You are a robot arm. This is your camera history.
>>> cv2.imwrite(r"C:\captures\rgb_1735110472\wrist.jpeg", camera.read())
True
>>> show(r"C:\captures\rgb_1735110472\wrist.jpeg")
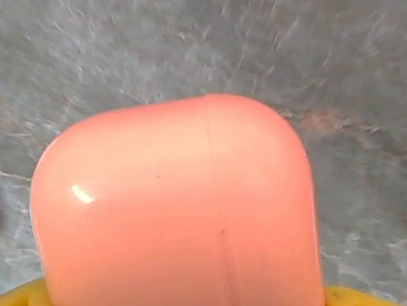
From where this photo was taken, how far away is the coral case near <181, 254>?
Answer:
~7.3 cm.
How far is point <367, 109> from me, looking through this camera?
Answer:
~22.3 cm.
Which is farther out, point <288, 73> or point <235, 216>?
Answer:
Point <288, 73>.
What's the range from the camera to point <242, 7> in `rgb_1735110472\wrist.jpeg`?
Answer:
~22.2 cm.
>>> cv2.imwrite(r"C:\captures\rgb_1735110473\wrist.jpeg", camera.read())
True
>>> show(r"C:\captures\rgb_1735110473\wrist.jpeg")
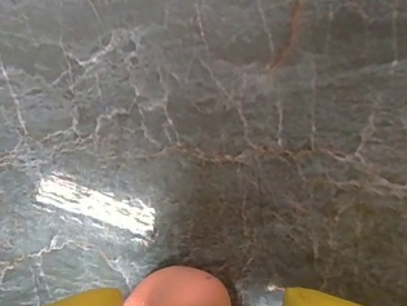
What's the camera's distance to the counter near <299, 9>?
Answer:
~8.4 cm.
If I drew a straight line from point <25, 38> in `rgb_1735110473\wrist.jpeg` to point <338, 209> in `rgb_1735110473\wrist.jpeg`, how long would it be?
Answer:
~7.0 cm.
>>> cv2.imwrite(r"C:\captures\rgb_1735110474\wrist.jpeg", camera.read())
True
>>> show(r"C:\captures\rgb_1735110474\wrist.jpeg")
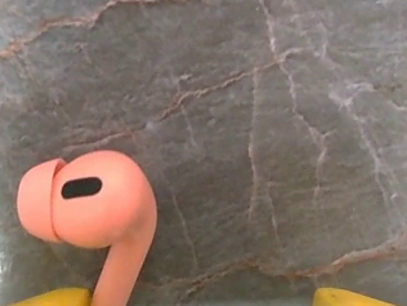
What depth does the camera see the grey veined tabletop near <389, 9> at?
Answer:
~8.1 cm.
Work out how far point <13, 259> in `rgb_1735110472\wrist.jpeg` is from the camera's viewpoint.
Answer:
~21.2 cm.
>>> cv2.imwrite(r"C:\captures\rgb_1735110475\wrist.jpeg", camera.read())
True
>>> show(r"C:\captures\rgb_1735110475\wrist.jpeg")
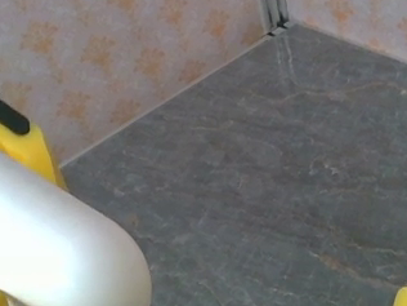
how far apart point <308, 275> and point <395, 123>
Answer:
~23.9 cm.
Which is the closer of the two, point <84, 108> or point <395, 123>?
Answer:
Point <395, 123>.
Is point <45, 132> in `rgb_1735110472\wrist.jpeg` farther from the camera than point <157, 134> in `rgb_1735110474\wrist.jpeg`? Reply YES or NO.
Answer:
YES.
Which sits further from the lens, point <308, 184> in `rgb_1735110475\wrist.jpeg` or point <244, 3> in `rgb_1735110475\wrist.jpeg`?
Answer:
Point <244, 3> in `rgb_1735110475\wrist.jpeg`.
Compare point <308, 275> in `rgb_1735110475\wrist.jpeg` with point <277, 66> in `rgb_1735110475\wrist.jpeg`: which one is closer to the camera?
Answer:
Point <308, 275> in `rgb_1735110475\wrist.jpeg`.
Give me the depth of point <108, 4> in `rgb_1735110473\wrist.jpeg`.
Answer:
~9.4 cm.
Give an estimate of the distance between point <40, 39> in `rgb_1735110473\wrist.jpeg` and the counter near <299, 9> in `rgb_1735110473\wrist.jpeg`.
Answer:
~5.2 cm.
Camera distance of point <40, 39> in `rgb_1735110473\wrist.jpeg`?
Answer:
~10.0 cm.
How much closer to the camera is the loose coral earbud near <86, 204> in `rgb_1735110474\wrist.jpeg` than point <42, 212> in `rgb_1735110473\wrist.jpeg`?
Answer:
3.4 cm.
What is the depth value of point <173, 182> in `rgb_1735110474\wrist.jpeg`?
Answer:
~8.9 cm.
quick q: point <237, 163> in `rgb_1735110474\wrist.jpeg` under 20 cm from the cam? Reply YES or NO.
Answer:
YES.
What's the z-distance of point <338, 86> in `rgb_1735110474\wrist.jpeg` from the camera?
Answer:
~8.5 cm.
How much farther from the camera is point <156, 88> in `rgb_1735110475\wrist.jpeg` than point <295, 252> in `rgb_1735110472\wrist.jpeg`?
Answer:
79.1 cm.
